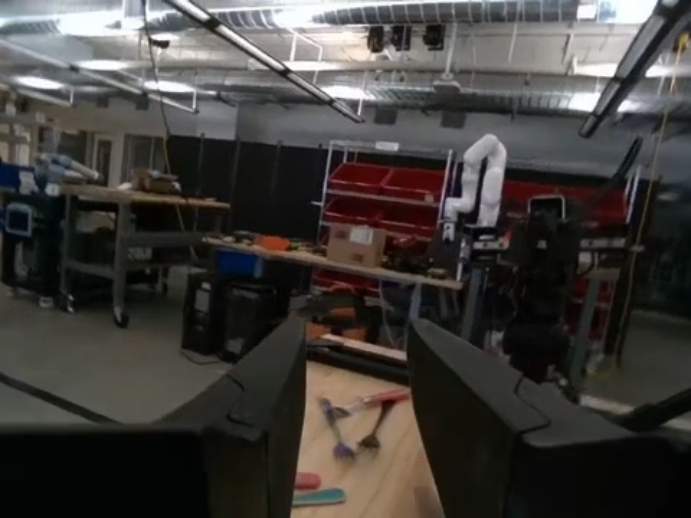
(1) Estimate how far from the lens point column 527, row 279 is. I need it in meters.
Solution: about 0.614m
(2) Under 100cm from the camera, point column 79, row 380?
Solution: nope
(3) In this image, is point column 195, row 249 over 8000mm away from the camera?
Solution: nope
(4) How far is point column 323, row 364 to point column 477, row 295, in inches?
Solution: about 80.0in
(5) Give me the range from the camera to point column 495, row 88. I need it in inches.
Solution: about 170.7in
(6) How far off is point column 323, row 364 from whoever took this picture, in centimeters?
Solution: about 82.2cm
